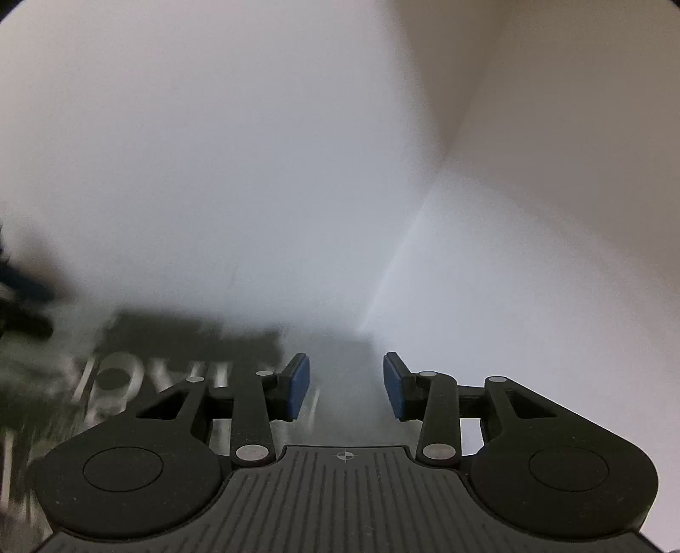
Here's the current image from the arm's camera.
Seen from the camera, the surface at (152, 455) lies at a depth of 2 inches.
The camera is separated from the surface at (151, 448) by 2 inches.
Straight-line distance, the surface at (256, 382) to the surface at (195, 525): 2 inches.
The surface at (152, 455) and the surface at (251, 497) sit about 1 inch from each other.
From the camera's viewpoint, the closer of the surface at (256, 382) and the surface at (558, 417) is the surface at (558, 417).
The straight-line distance between the surface at (151, 448) and the surface at (558, 417) is 4 inches.
Seen from the camera, the surface at (553, 477) lies at a depth of 2 inches.
